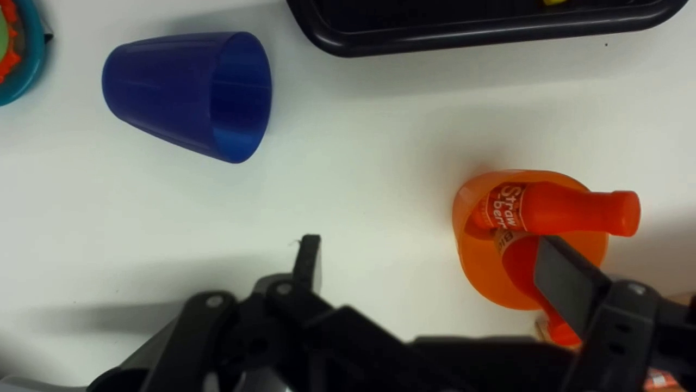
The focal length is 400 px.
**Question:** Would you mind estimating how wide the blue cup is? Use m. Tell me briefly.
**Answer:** Close to 0.065 m.

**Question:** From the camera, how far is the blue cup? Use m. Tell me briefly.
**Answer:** Depth: 0.216 m.

